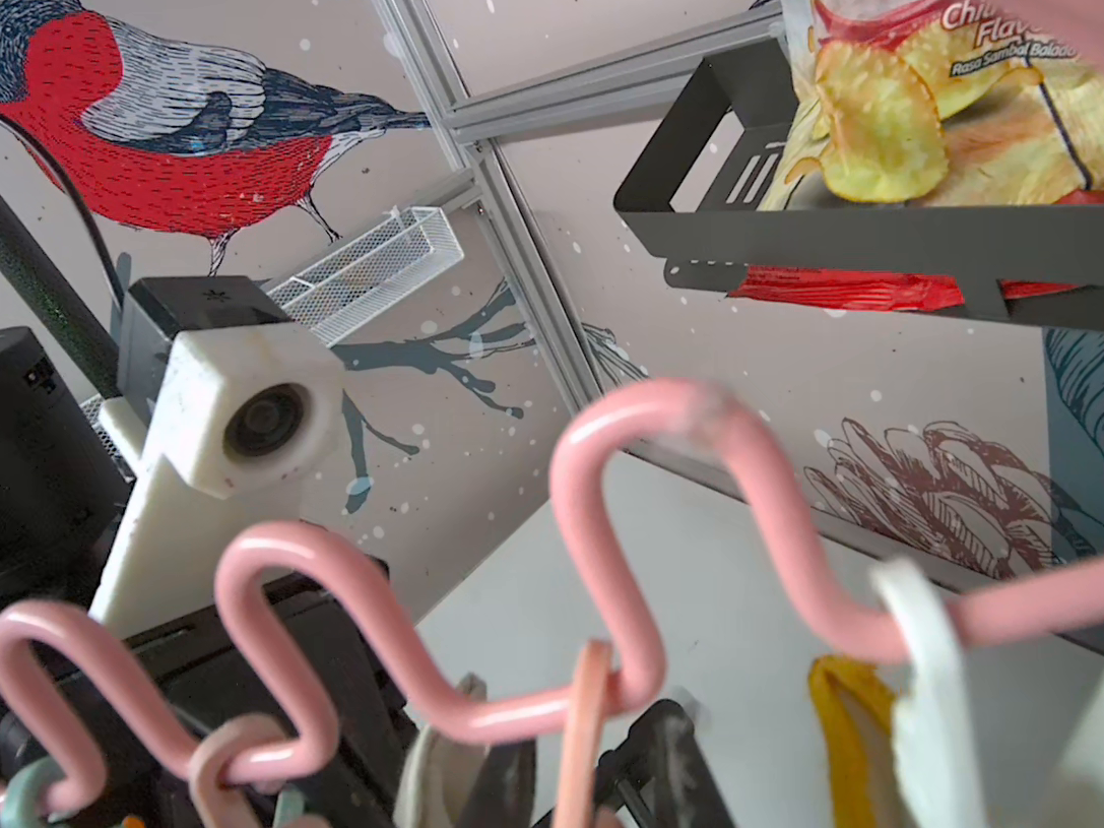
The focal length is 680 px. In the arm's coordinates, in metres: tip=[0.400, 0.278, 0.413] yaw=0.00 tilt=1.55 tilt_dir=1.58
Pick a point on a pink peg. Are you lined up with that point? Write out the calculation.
Pink peg: at (572, 803)
Where the gripper would land, going straight down: (591, 752)
Offset right in the image ≈ 0.002 m
Offset up in the image ≈ -0.014 m
Image right, in the arm's axes = (cos(yaw), sin(yaw)) = (cos(0.00), sin(0.00)) = (1.000, 0.000)
Image up, in the arm's axes = (-sin(yaw), cos(yaw)) = (0.000, 1.000)
Move = offset right × image right + offset up × image up = 0.002 × (1.000, 0.000) + (-0.014) × (0.000, 1.000) = (0.002, -0.014) m
Target = tip + move = (0.400, 0.278) + (0.002, -0.014) = (0.402, 0.264) m
Distance to move = √(0.002² + (-0.014)²) = 0.014 m
Lined up (within 0.02 m)? 0.014 < 0.02, so yes
